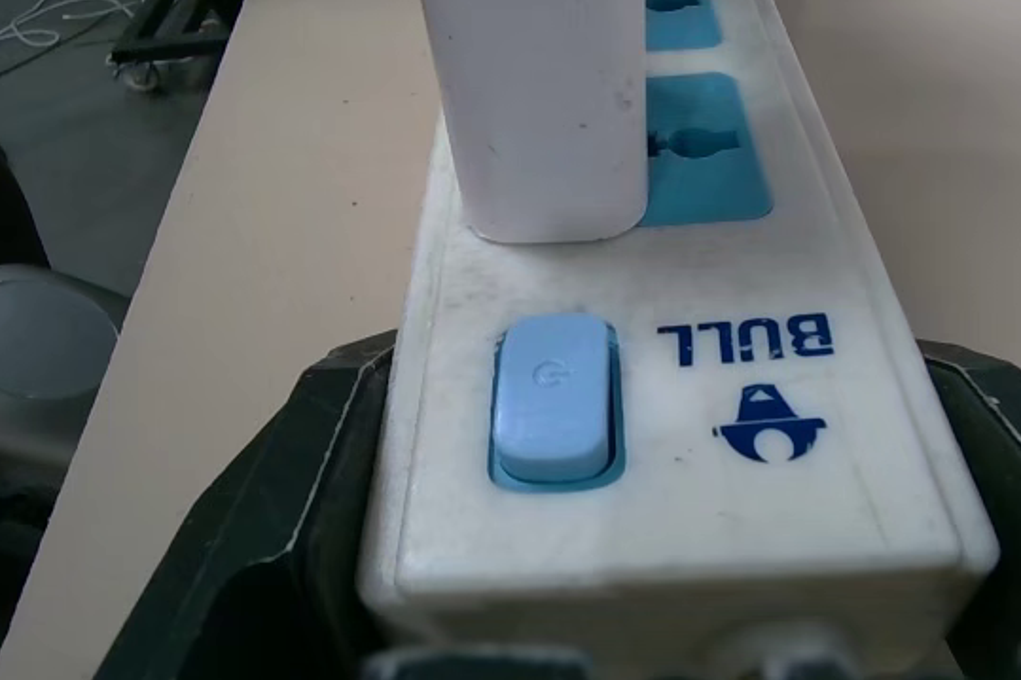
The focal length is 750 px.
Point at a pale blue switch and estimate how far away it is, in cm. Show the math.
Pixel: (552, 432)
Edges: (495, 397), (609, 397)
Size in pixels = 609 - 495 = 114 px
Real size: about 1.1 cm
Distance = focal length * real size / size in pixels = 750 * 1.1 / 114 = 7.2 cm
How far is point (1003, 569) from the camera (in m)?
0.065
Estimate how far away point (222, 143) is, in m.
0.179
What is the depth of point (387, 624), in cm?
6.2
